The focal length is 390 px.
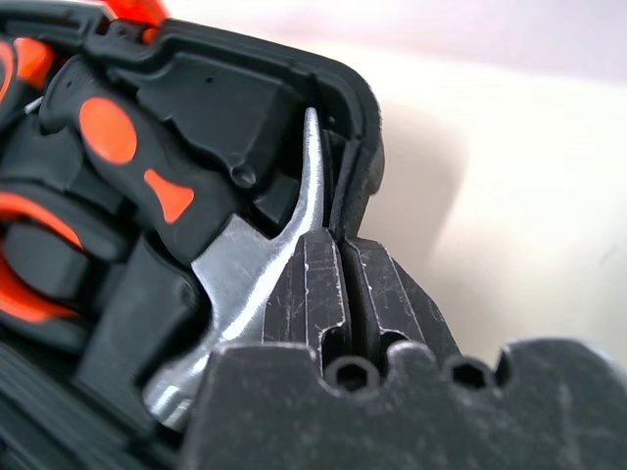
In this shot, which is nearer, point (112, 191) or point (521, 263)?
point (521, 263)

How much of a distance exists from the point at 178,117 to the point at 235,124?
0.023 metres

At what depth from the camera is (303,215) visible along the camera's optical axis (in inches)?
4.29

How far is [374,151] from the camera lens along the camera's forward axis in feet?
0.351

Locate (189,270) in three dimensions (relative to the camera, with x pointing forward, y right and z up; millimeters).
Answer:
(118, -36, -11)

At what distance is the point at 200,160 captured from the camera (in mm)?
126

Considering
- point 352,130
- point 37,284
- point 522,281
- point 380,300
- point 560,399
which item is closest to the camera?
point 560,399

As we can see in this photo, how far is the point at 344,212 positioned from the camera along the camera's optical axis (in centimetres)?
10.5

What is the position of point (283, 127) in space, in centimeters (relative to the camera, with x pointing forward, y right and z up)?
(12.2, -0.8, 3.4)

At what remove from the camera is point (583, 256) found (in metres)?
0.131

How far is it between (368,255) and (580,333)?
3.36 inches

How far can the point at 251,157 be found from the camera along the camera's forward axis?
0.389 ft

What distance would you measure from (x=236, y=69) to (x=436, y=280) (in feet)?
0.333

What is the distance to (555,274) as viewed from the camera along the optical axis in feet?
0.428

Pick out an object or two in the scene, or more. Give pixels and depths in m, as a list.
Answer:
- hammer (245, 264): 0.111 m

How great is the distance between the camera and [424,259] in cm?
14.4

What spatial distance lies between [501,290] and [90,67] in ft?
0.577
